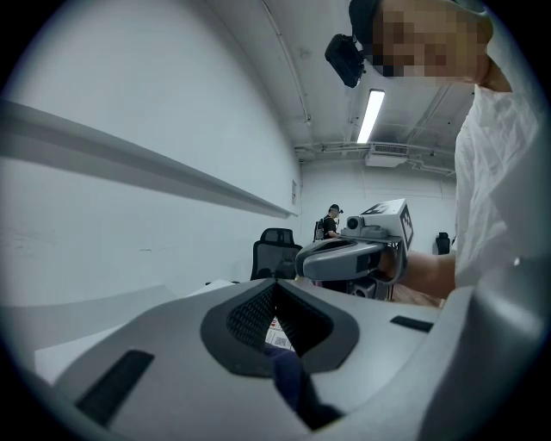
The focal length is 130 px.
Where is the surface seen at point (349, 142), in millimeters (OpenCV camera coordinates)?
(1615, -1627, 2334)

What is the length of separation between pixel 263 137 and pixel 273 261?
1443 millimetres

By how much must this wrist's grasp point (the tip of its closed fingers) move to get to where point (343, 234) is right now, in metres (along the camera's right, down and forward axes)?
(0.104, -0.026, 0.087)

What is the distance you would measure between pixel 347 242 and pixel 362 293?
0.242ft

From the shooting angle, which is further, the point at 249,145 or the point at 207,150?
the point at 249,145

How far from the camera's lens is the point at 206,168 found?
749 mm

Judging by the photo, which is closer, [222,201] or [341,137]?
[222,201]

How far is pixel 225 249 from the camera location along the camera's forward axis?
3.818 ft

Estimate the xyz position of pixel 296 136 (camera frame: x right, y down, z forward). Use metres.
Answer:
(0.465, -1.740, 2.482)

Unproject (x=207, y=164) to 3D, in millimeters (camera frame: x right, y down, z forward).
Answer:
(-437, -345, 751)

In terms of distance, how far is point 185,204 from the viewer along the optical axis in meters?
0.774

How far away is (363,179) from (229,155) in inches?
139.86

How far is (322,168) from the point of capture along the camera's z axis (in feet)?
11.347

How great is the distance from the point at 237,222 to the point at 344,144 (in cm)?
295.0

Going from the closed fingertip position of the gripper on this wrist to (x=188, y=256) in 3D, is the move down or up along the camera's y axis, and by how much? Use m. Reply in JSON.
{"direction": "down", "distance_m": 0.215}

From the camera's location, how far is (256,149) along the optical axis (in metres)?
1.322

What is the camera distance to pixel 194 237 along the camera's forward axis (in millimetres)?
845

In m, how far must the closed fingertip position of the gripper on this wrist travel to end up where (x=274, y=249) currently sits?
1.164

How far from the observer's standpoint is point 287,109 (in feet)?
5.923

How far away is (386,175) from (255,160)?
368.6cm

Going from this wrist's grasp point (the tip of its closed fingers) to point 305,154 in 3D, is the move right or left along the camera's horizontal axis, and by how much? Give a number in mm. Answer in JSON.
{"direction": "right", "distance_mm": 783}

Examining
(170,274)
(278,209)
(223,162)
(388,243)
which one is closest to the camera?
(388,243)

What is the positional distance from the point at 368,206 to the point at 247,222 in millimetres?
3212

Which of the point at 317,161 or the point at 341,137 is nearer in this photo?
the point at 341,137

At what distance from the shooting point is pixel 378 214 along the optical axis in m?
0.152

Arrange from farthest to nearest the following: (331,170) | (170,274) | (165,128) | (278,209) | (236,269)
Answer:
(331,170)
(278,209)
(236,269)
(170,274)
(165,128)

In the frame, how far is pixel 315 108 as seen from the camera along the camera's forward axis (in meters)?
1.801
